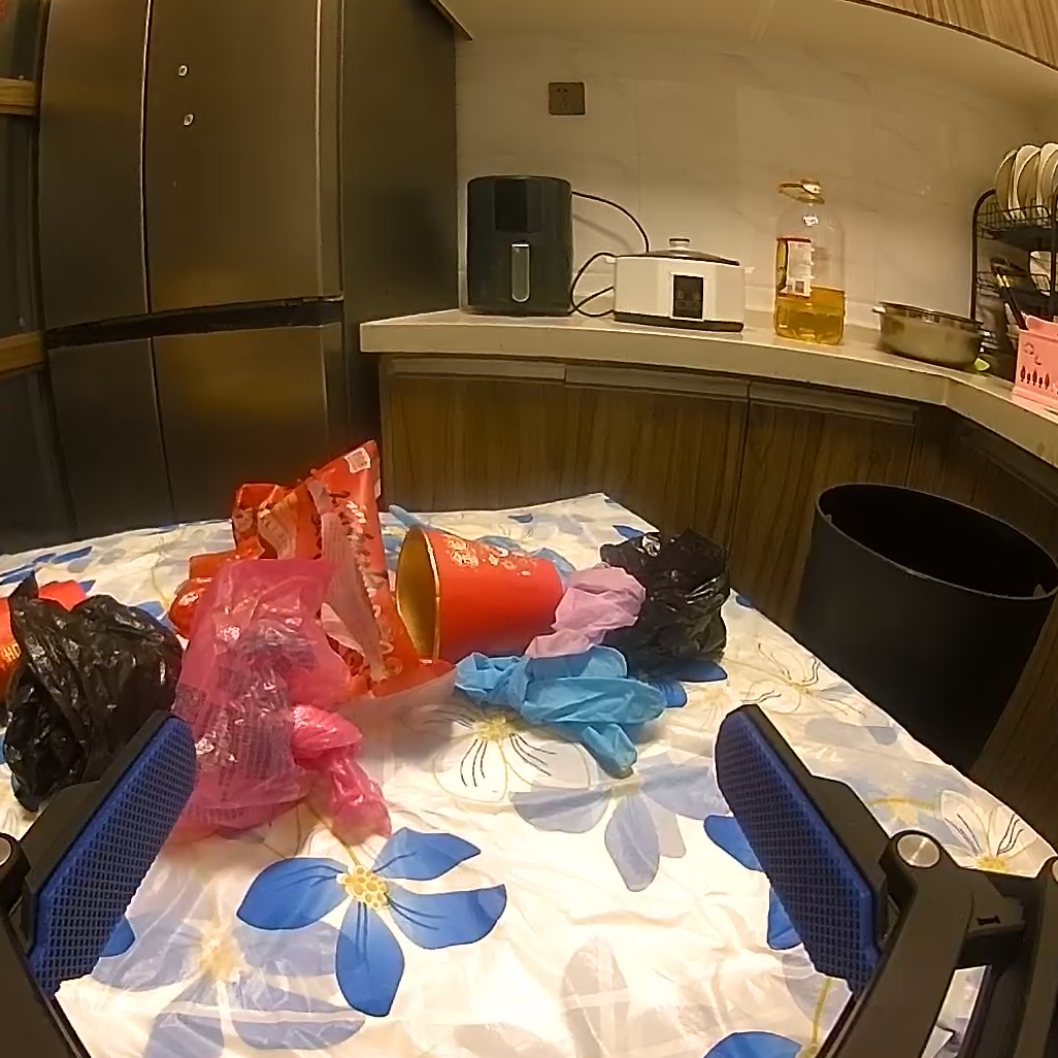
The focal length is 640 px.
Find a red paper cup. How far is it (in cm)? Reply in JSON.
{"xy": [469, 596], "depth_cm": 33.7}
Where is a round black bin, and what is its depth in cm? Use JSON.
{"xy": [922, 596], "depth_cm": 32.0}
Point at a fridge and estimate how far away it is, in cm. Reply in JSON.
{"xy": [246, 117], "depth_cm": 80.4}
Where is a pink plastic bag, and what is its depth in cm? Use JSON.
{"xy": [263, 675], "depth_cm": 24.2}
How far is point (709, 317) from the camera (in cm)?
106.1
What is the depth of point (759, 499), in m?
0.94
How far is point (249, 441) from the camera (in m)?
1.03
